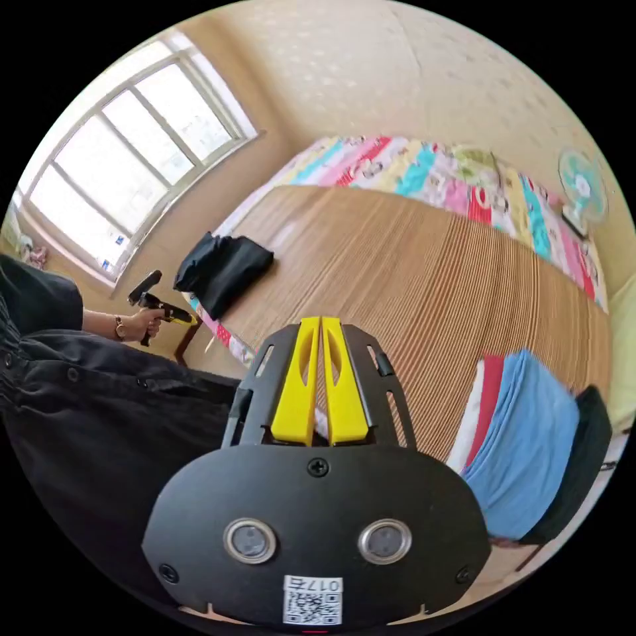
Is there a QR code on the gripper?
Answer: Yes, there is a QR code label on the gripper.
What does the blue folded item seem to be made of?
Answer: Soft fabric
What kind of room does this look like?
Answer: A bedroom
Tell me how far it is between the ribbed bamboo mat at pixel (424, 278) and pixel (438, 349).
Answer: 20.7 cm
